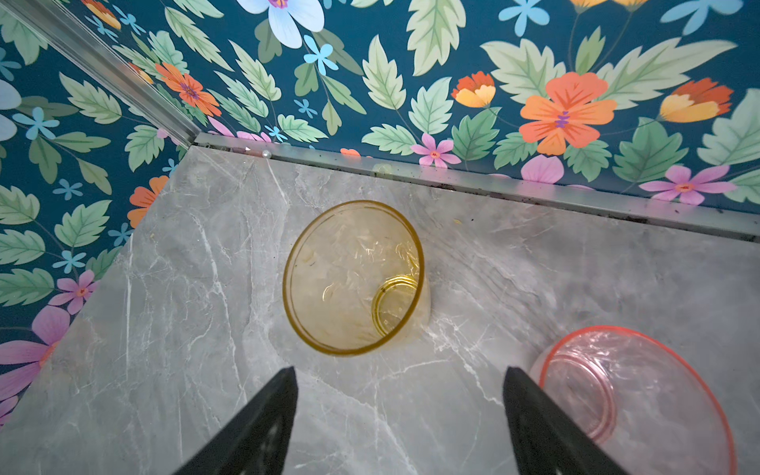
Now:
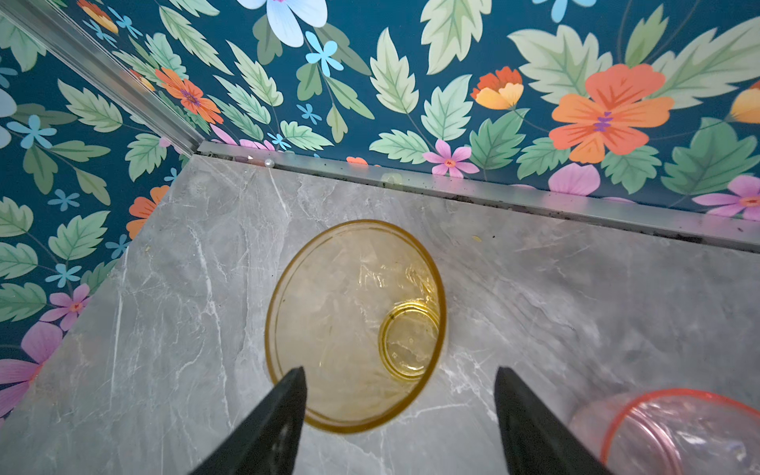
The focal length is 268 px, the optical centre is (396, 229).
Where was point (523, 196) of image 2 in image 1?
[499, 184]
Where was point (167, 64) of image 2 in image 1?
[168, 59]
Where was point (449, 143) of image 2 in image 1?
[434, 136]
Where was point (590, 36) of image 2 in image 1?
[547, 48]
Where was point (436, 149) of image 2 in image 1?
[422, 142]
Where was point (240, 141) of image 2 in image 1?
[237, 133]
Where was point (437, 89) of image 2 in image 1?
[422, 89]
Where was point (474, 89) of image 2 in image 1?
[454, 89]
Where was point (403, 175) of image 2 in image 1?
[392, 166]
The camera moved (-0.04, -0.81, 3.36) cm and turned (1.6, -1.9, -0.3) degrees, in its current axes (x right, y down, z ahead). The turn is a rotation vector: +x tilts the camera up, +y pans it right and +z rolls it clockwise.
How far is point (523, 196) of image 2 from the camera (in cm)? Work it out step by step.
Same point in image 1: (499, 184)
Lens distortion: small
Without the rotation = (499, 184) rotated by (-1.6, 1.9, 0.3) degrees = (509, 192)
Shift in x = 509 - 523 = -14 px
Pixels from centre = 509 - 396 = 113 px
Depth = (focal length * move right - pixels from centre * move ahead) / shift = (268 * (-0.04) - 113 * 3.36) / (-14) = (-10.72 - 379.68) / (-14) = -390.4 / (-14) = 27.9 cm
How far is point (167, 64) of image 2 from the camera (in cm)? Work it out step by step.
Same point in image 1: (168, 59)
Lens distortion: small, but non-square pixels can throw off triangulation
Depth by eye ≈ 33.6 cm
